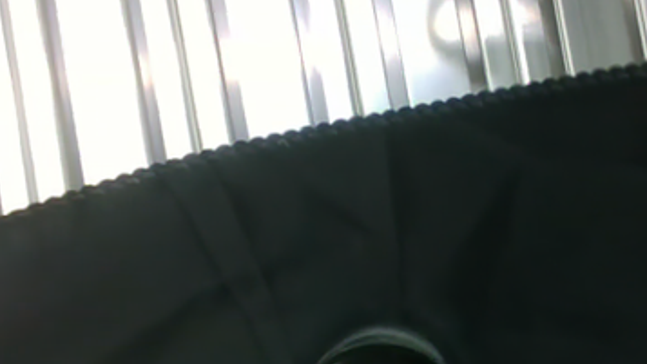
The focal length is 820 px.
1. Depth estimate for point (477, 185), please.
~38.2 centimeters
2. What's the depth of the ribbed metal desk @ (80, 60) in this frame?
~40.1 centimeters
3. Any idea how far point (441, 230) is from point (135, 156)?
~14.8 centimeters
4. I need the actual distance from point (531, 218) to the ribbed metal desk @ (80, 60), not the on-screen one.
~22.6 centimeters
